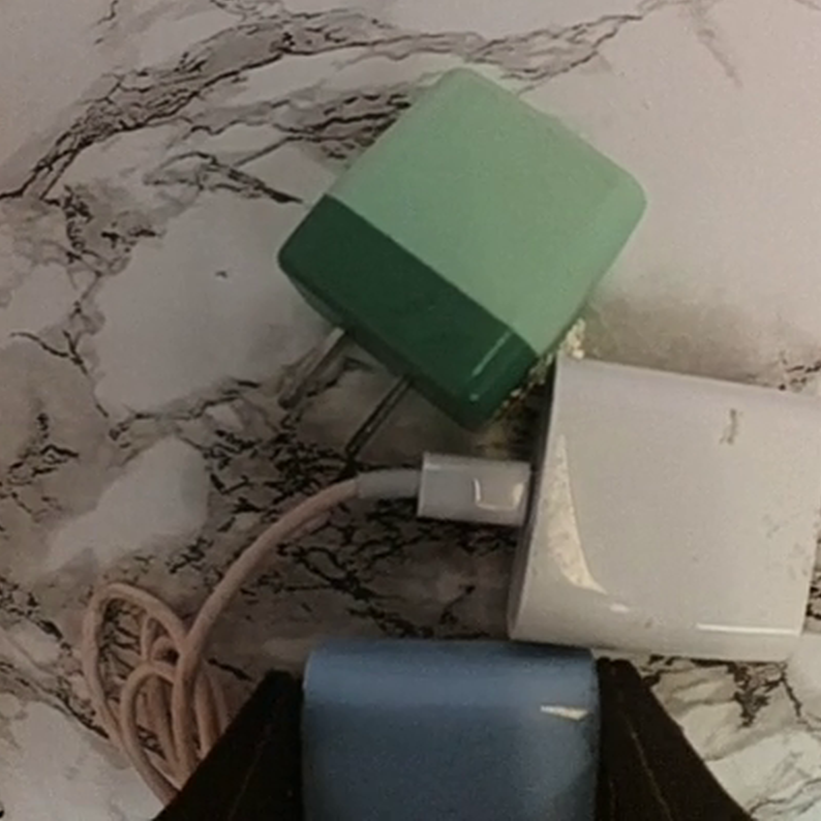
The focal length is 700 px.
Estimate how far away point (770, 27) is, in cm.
13.5
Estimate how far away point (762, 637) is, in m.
0.087
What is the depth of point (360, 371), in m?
0.124
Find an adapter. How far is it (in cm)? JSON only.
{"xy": [462, 242], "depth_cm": 10.0}
